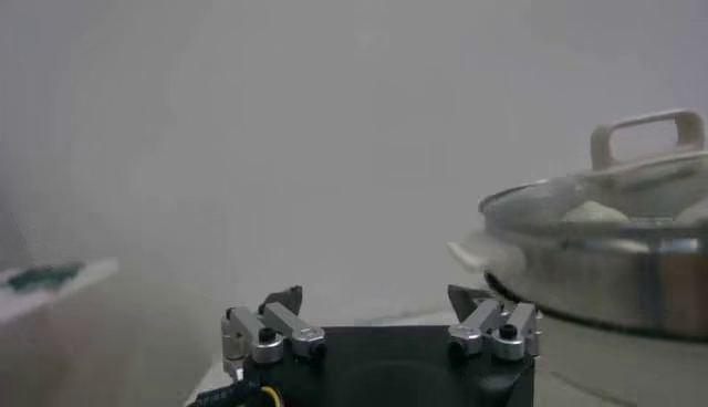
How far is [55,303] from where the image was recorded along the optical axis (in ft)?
2.222

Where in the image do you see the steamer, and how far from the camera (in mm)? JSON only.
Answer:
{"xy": [631, 277], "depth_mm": 228}

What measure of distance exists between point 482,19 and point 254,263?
1.892 ft

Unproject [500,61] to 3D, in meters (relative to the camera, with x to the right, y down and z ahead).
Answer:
(0.248, -0.250, 0.613)

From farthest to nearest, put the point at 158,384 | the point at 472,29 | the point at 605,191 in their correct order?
the point at 158,384
the point at 472,29
the point at 605,191

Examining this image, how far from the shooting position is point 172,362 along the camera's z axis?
0.688 meters

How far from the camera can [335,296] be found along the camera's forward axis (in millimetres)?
669

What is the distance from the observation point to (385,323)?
0.665 metres

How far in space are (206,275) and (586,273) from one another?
606mm

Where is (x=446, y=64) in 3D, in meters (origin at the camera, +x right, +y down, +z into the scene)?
(0.155, -0.243, 0.612)

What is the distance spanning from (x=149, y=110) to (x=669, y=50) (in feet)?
2.920

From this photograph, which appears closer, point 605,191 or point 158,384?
point 605,191

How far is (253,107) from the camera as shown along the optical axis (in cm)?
62.5

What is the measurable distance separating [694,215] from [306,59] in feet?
1.802

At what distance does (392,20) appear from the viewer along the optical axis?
60.2 centimetres

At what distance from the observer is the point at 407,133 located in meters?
0.630

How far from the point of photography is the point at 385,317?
2.203 feet

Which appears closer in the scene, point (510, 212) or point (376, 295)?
point (510, 212)
